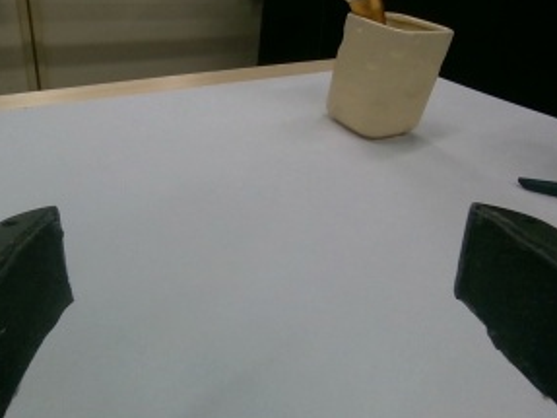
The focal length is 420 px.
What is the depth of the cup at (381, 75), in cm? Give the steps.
True size ~ 9.9 cm
Edge pixels: (334, 62), (432, 89)
Size in the image = sqrt((432 - 334)**2 + (89 - 62)**2) = 102 px
Distance = focal length * true size / size in the image = 420 * 9.9 / 102 = 40.8 cm
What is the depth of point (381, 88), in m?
0.40
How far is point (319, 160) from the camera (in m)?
0.38
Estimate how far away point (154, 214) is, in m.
0.29
